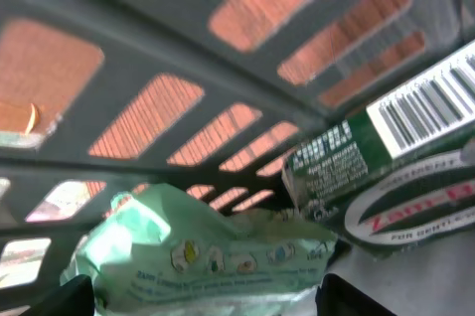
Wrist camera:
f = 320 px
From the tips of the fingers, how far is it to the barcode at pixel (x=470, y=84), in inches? Approximately 3.4in.
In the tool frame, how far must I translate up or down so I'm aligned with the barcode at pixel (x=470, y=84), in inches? In the gripper's own frame, the vertical correction needed to align with the barcode at pixel (x=470, y=84) is 2.3in up.
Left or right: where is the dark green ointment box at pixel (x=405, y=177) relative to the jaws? Right for the dark green ointment box at pixel (x=405, y=177).
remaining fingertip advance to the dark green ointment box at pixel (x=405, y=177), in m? That'd be 0.009m.
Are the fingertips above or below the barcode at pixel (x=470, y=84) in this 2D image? In the 2D image, the fingertips are below the barcode at pixel (x=470, y=84).
